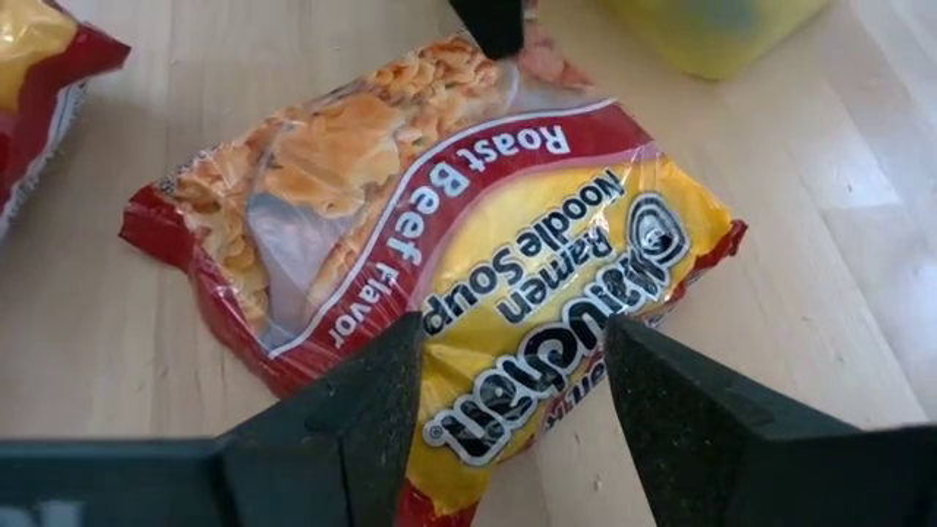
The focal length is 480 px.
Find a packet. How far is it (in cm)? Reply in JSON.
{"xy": [460, 192], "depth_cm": 10.5}
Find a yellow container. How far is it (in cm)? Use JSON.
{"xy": [710, 35], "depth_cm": 17.9}
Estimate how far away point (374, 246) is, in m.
0.102
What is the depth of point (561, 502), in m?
0.112
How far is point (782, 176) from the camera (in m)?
0.164
